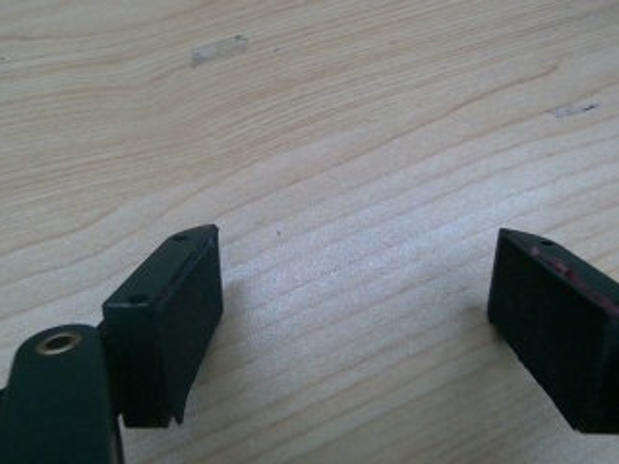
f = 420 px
Work out how far the spot at pixel (469, 194) is from the camera's viewpoint. Report lengths in cm. No need to be exact.
13 centimeters.
What distance separates the spot at pixel (480, 72) from the camera? Report lengths in cm. No need to be exact.
15 centimeters.
please estimate depth for the spot at pixel (300, 134)
Report lengths in cm. No need to be exact.
14 centimeters.
the depth at the spot at pixel (49, 159)? Report lengths in cm. No need to be exact.
13 centimeters.
For this image, determine the depth of the spot at pixel (122, 103). Report lengths in cm. No need to be exact.
14 centimeters.
